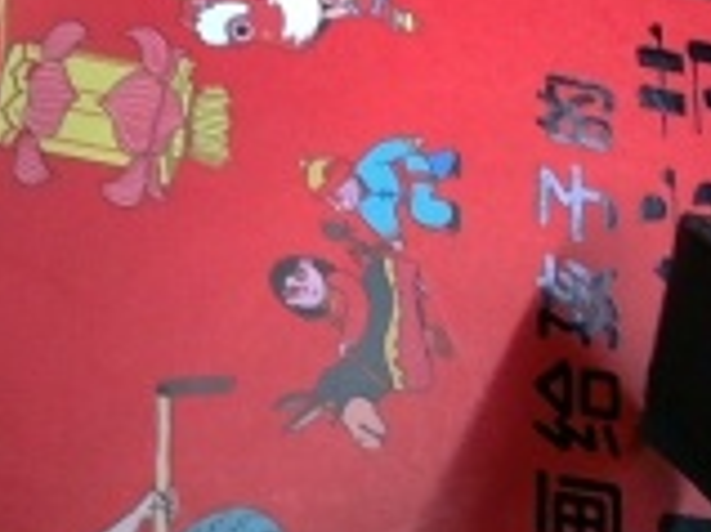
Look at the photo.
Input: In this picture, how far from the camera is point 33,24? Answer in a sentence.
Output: From where the picture was taken, point 33,24 is about 9.3 centimeters away.
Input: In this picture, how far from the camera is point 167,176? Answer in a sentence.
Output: From where the picture was taken, point 167,176 is about 9.3 centimeters away.
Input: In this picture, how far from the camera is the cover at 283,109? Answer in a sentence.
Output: From where the picture was taken, the cover at 283,109 is about 9.9 centimeters away.
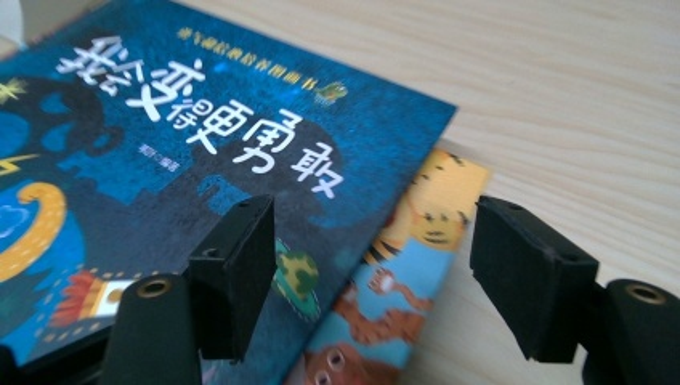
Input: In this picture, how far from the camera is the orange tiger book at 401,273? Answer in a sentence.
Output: From where the picture was taken, the orange tiger book at 401,273 is about 12.3 centimeters away.
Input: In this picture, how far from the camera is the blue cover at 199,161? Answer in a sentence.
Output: From where the picture was taken, the blue cover at 199,161 is about 13.6 centimeters away.
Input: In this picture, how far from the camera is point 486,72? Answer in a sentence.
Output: From where the picture was taken, point 486,72 is about 21.9 centimeters away.
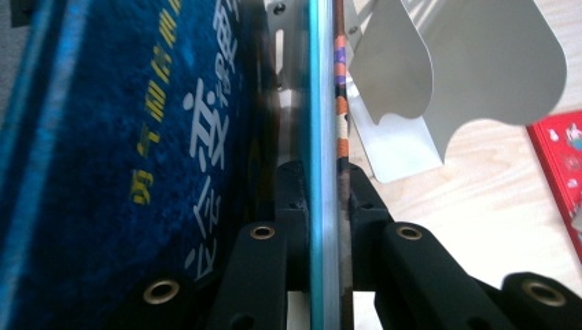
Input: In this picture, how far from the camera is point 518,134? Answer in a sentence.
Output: From where the picture was taken, point 518,134 is about 36.7 centimeters away.
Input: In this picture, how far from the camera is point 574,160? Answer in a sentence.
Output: From where the picture was taken, point 574,160 is about 35.0 centimeters away.
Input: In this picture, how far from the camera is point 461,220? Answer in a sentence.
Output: From where the picture was taken, point 461,220 is about 33.8 centimeters away.
